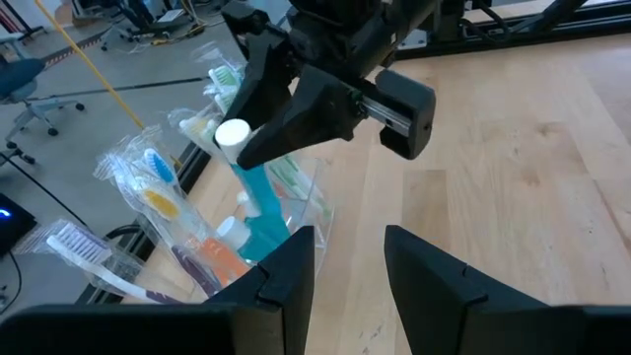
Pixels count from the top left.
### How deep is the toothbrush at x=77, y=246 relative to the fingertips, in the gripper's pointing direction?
60 millimeters

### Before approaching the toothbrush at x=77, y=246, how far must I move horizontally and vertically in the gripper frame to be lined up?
left by 148 millimeters, down by 42 millimeters

